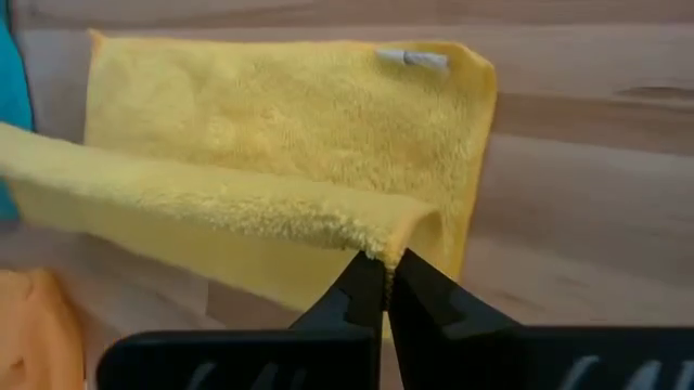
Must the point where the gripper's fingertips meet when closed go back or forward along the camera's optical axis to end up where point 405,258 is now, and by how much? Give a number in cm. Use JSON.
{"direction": "back", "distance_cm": 1.8}

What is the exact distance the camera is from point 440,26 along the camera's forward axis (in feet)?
0.518

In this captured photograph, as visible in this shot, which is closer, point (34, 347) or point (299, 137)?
point (299, 137)

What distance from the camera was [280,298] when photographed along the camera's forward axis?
0.190 meters

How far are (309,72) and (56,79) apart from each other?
269 mm

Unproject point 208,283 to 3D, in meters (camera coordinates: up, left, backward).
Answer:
(-0.055, 0.092, -0.221)

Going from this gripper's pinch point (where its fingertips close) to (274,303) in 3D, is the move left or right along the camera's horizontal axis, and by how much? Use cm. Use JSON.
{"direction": "left", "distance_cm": 5.6}

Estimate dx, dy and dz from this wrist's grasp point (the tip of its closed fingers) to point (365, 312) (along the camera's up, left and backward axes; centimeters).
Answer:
(-0.2, 0.8, 4.6)

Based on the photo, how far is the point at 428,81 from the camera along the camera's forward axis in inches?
6.19

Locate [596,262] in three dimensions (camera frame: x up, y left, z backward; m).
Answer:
(-0.025, -0.092, -0.132)

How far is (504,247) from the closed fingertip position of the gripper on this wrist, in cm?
6.4

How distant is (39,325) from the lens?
27.6cm

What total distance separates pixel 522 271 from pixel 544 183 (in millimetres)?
37

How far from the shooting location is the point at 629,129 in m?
0.128

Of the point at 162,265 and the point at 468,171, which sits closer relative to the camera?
the point at 468,171

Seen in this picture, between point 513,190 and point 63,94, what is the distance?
362 mm

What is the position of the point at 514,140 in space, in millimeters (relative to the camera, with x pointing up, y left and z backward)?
(23, -66, -145)

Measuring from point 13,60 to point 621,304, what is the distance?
497 millimetres

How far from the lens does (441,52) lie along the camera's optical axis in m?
0.154

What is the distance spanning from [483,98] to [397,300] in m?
0.101

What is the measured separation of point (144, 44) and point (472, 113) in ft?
0.755

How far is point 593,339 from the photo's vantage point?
0.115 feet

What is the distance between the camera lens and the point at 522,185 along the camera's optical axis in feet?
0.470

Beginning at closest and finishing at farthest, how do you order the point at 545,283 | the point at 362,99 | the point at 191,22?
the point at 545,283 → the point at 362,99 → the point at 191,22

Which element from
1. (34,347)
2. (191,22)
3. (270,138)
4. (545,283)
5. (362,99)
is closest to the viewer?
(545,283)

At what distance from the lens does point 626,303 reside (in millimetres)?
128
